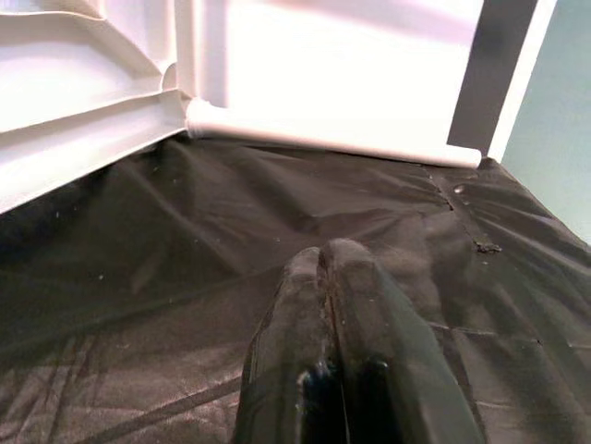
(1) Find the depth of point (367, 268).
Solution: 7.4 centimetres
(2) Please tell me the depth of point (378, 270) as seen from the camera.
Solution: 7.5 centimetres
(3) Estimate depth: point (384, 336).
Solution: 5.9 centimetres
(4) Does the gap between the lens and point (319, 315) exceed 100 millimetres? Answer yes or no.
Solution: no
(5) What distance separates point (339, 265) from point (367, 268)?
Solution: 0.6 centimetres
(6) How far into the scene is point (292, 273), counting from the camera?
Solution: 8.1 centimetres
